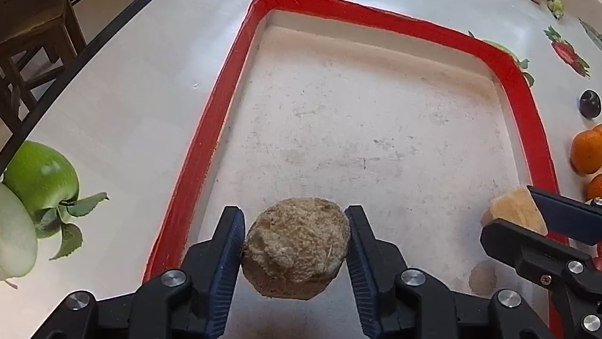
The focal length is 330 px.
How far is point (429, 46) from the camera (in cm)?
23.0
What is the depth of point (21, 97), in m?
0.930
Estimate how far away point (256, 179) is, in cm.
16.6
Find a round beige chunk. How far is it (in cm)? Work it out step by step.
Position in the image: (295, 248)
Edges: (244, 243), (346, 251)
Span in pixels = sqrt((346 - 244)^2 + (251 - 243)^2) = 102 px
Actual span: about 3.2 cm
Distance = focal length * actual span / span in pixels = 330 * 3.2 / 102 = 10.4 cm
